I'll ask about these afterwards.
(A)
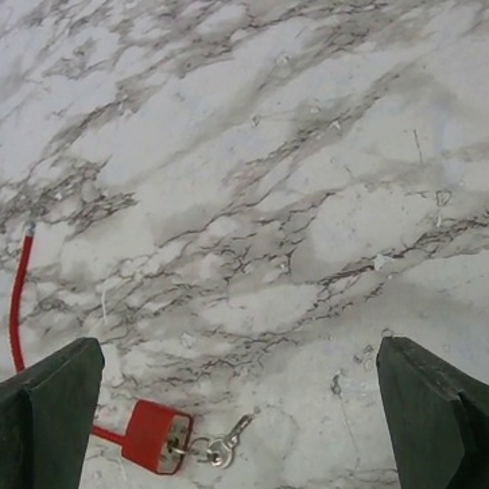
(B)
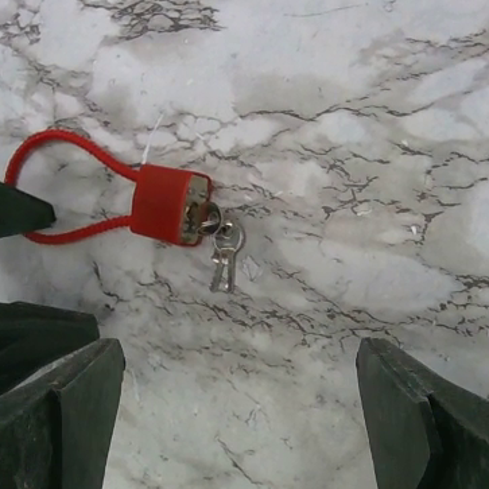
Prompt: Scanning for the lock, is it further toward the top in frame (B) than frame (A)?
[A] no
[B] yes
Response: [B] yes

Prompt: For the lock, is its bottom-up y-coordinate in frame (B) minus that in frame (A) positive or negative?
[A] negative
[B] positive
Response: [B] positive

